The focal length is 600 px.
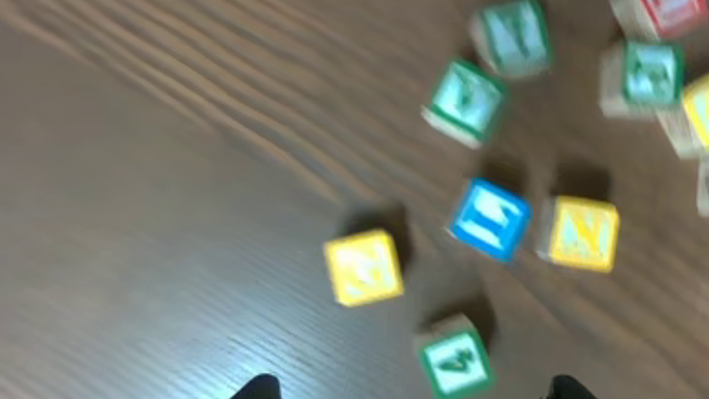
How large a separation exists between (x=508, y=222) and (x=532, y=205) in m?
0.037

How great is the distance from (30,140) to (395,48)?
0.200 metres

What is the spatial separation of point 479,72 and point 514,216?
72 mm

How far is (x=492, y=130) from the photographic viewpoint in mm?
313

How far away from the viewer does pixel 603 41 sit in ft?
1.019

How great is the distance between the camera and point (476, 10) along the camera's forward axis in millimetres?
315

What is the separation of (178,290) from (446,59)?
188mm

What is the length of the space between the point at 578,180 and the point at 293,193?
15.3cm

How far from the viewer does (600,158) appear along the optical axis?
0.310 metres

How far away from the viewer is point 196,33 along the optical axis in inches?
12.76

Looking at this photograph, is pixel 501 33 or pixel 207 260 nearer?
pixel 501 33

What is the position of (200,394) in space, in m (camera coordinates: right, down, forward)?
(-0.081, 0.103, 0.321)

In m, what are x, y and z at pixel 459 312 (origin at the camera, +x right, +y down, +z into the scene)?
(0.056, 0.060, 0.313)

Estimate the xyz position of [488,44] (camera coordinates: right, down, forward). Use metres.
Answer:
(0.066, -0.075, 0.285)

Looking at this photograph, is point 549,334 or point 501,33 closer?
point 501,33

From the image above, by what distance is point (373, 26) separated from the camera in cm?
31.8

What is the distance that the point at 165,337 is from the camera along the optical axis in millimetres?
323

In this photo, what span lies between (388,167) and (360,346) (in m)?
0.096

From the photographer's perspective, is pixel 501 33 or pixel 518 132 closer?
pixel 501 33

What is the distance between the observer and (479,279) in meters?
0.313

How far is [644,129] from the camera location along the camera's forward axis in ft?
1.010
